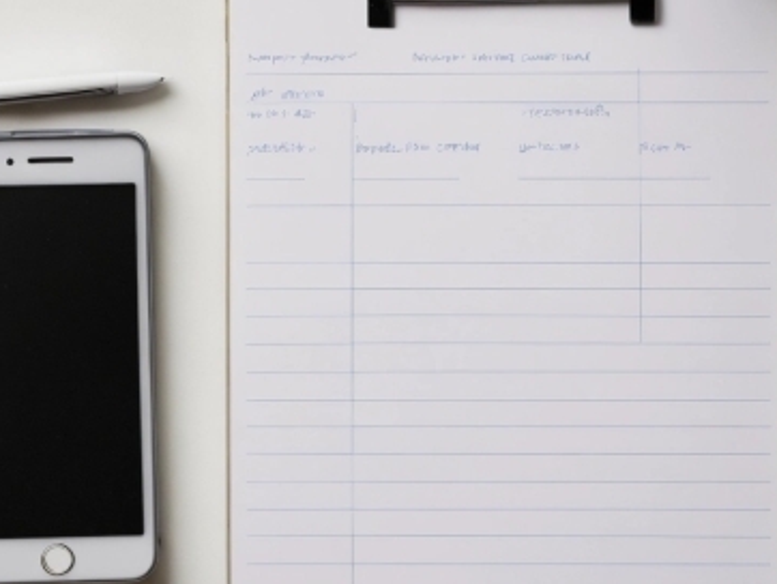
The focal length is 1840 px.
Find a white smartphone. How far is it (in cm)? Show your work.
Pixel: (50, 357)
Edge pixels: (50, 129), (54, 580)
Span in the image = √((54 - 50)² + (580 - 129)²) = 451 px
True span ≈ 15.5 cm
Distance from the camera = focal length × true span / span in the image = 1840 × 15.5 / 451 = 63.2 cm
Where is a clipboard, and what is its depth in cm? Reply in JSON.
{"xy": [503, 363], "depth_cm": 63.5}
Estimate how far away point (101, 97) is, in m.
0.638
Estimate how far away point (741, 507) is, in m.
0.634
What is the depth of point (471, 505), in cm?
63.5
